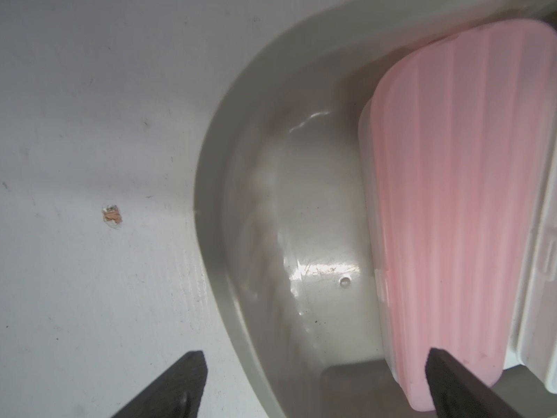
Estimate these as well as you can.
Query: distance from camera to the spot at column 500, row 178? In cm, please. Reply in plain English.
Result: The camera is separated from the spot at column 500, row 178 by 11.2 cm.
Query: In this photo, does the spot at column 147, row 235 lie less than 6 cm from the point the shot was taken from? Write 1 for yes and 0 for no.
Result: 0
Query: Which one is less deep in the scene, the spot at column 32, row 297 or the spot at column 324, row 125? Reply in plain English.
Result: Looking at the spot at column 32, row 297 and the spot at column 324, row 125, what sits nearer the lens is the spot at column 324, row 125.
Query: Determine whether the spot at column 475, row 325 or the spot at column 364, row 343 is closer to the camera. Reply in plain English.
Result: In this photo, of the spot at column 475, row 325 and the spot at column 364, row 343, the one closer to the camera is the spot at column 475, row 325.
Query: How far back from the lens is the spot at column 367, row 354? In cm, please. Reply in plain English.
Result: From the look of it, the spot at column 367, row 354 is 20.2 cm from the camera.
